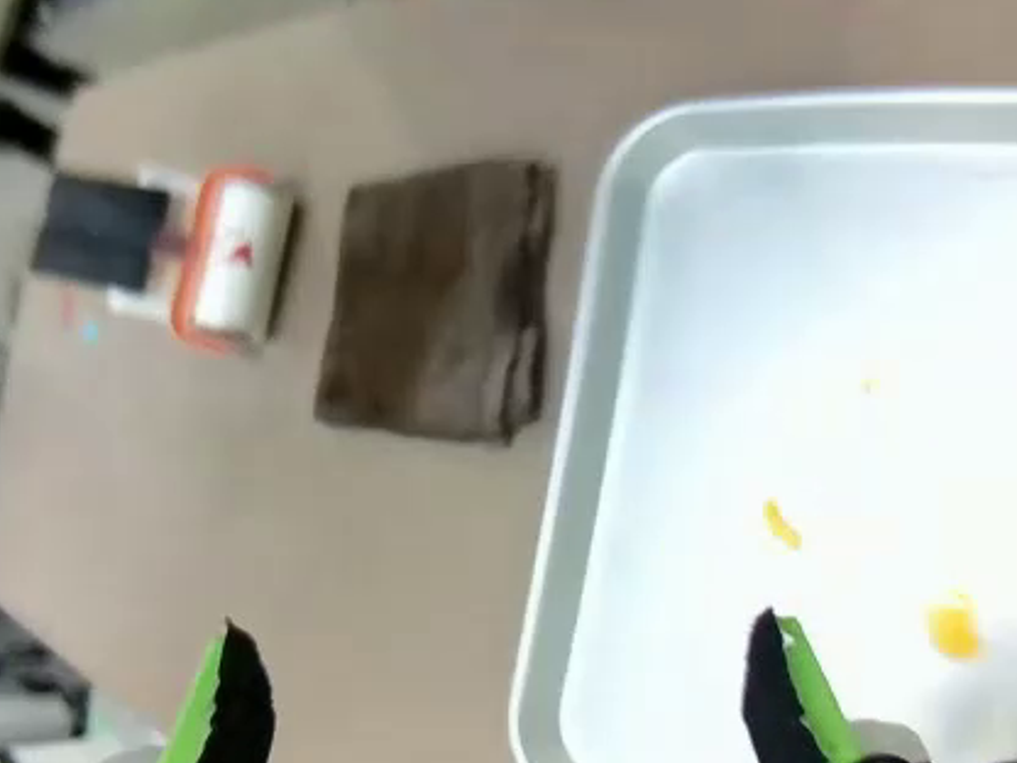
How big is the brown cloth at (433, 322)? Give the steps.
True span ≈ 16.3 cm
Edges: (427, 435), (443, 169)
Span in pixels = √((443 − 427)² + (435 − 169)²) = 266 px
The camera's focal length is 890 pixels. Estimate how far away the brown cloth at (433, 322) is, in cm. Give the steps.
Distance = focal length × true span / span in pixels = 890 × 16.3 / 266 = 54.5 cm
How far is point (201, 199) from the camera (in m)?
0.611
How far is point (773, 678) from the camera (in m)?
0.120
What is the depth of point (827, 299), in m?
0.390
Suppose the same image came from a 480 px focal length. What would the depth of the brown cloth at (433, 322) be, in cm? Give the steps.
Distance = focal length × true span / span in pixels = 480 × 16.3 / 266 = 29.4 cm
